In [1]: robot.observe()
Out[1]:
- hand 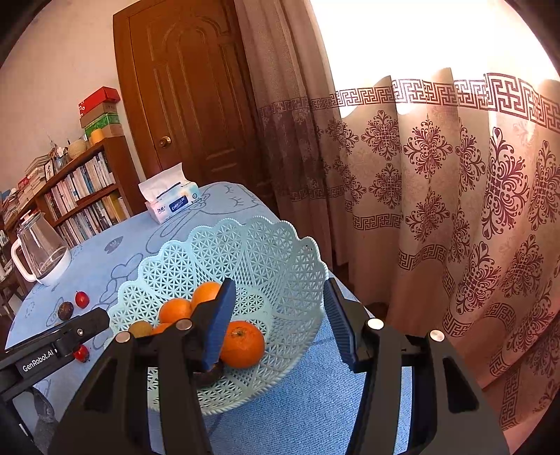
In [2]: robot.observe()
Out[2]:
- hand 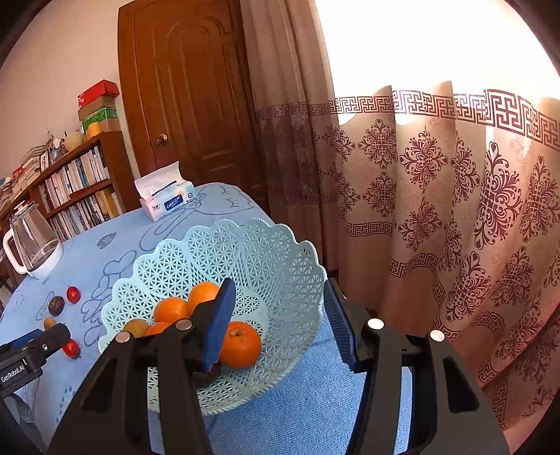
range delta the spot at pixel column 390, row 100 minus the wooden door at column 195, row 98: -56 cm
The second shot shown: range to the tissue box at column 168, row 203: 45 cm
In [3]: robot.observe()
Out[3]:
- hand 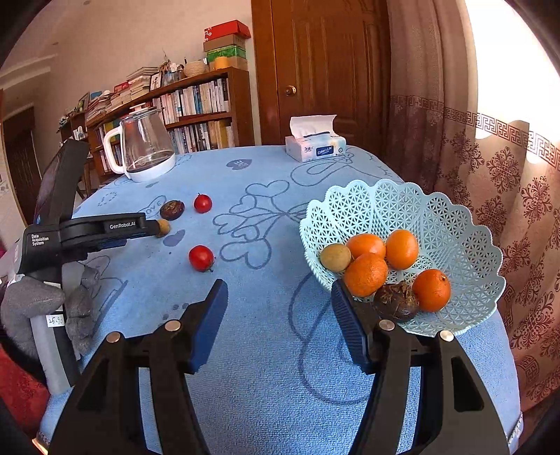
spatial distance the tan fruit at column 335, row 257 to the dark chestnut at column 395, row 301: 6 cm
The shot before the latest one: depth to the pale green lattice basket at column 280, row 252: 22 cm
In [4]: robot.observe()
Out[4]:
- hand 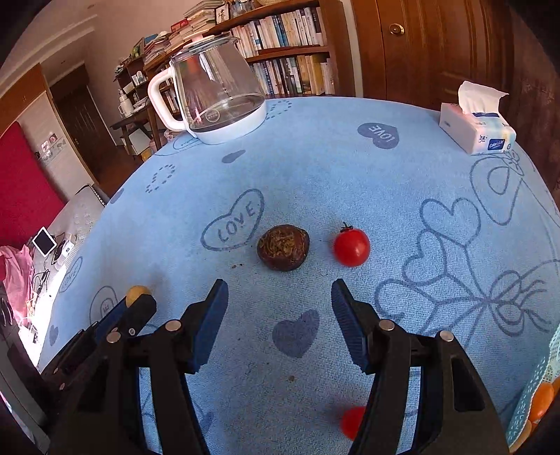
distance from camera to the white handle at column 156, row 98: 30 cm
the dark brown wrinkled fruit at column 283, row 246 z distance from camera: 16 cm
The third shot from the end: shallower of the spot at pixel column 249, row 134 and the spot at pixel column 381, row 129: The spot at pixel column 381, row 129
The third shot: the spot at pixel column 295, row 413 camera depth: 10 cm
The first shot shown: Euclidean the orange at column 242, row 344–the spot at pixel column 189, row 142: 126 cm
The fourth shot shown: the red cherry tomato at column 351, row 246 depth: 15 cm
